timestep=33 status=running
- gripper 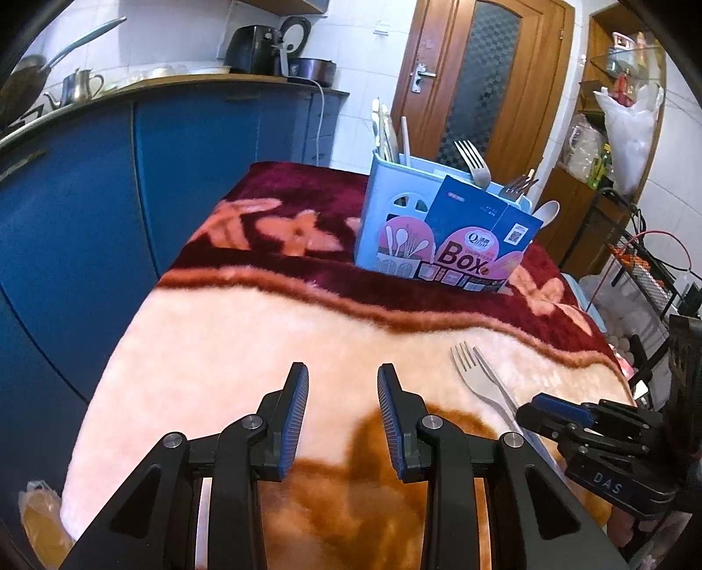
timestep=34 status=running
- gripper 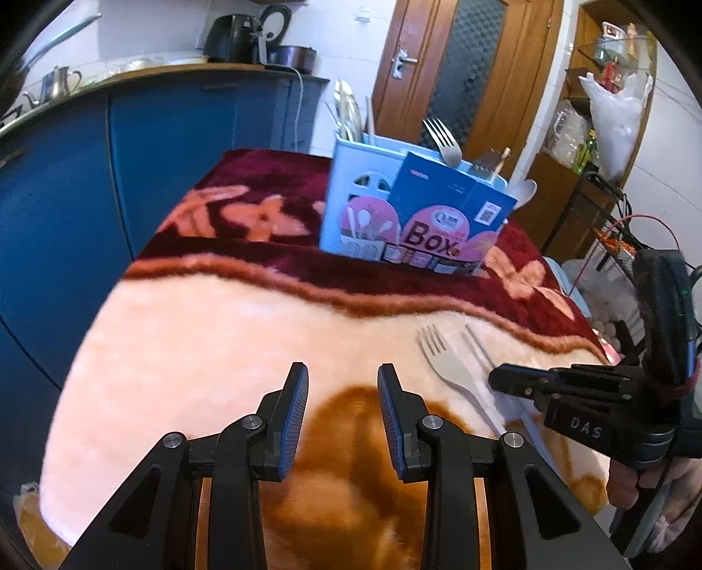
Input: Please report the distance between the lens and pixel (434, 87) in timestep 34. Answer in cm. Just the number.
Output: 100.6
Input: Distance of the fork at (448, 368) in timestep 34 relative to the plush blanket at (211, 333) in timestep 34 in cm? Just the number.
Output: 17.0
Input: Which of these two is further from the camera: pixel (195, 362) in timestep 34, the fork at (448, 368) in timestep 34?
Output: fork at (448, 368) in timestep 34
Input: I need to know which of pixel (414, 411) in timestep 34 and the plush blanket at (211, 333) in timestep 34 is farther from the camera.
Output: plush blanket at (211, 333) in timestep 34
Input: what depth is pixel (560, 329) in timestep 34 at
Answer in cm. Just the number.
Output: 25.2
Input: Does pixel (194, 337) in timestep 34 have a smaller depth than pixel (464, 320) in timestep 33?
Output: yes
